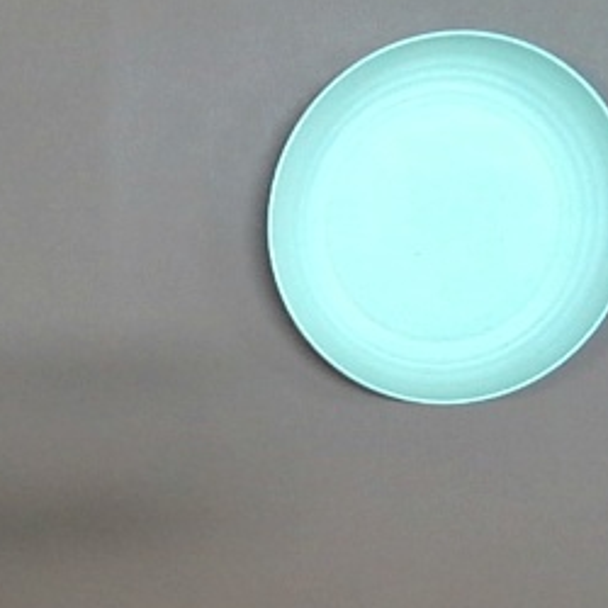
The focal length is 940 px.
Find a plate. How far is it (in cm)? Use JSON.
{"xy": [456, 188], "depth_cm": 58.7}
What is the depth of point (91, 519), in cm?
64.7
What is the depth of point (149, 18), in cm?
57.7
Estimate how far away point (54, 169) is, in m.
0.599
